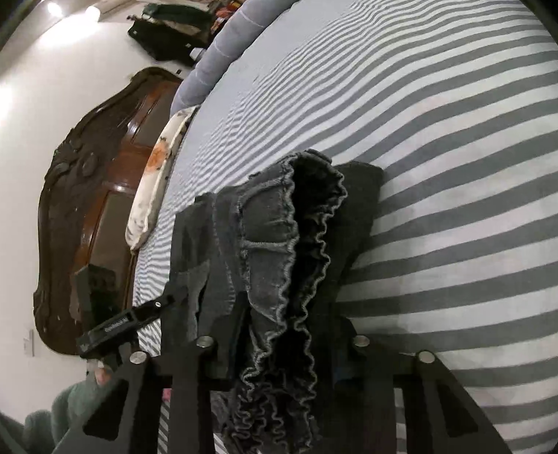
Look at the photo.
Input: Give me the difference in range between pixel x=247, y=88 and pixel x=366, y=115, the first being farther. In mm, please.
Output: 241 millimeters
Input: Straight-line distance, pixel x=247, y=88 to pixel x=108, y=258 (mm)?
Output: 1072 millimeters
Input: What's the camera-distance offset of pixel x=363, y=241 beyond pixel x=442, y=229 (mm)?
Output: 29 millimeters
Input: What distance is pixel x=353, y=200 from the camera at (mm)?
Output: 108 millimeters
Input: Find the depth of pixel x=108, y=258. In mm, please.
Output: 913 millimeters
Input: From where this photo was taken, how far away is pixel x=305, y=295 (mm)?
Output: 87 millimeters
Input: For the log: distance between pixel x=442, y=229 and pixel x=305, y=295 (mm)?
Output: 64 millimeters
Input: Find the distance between pixel x=366, y=115 and pixel x=353, y=200. In mm, please.
Output: 65 millimeters
